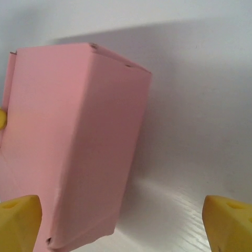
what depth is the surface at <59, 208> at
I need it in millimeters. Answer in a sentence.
The surface at <59, 208> sits 98 mm from the camera.

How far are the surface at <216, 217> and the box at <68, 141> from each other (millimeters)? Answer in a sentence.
Between the surface at <216, 217> and the box at <68, 141>, the distance is 72 mm.

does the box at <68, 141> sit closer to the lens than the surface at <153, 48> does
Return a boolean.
True

